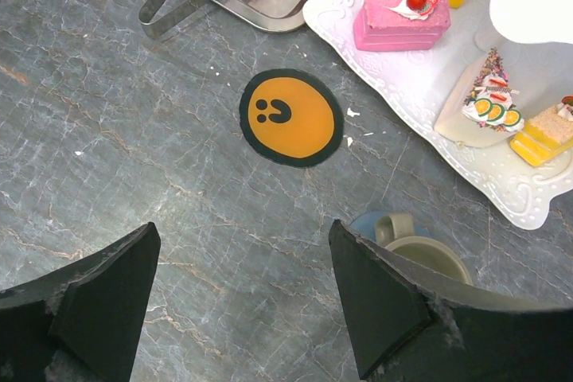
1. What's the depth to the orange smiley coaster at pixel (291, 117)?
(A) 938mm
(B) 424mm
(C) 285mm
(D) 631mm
C
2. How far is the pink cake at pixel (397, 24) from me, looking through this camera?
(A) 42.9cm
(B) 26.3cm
B
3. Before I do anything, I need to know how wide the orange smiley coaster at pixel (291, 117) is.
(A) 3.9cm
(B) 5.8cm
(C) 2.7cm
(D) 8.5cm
D
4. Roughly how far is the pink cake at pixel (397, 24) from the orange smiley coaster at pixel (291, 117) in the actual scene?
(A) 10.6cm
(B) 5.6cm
A
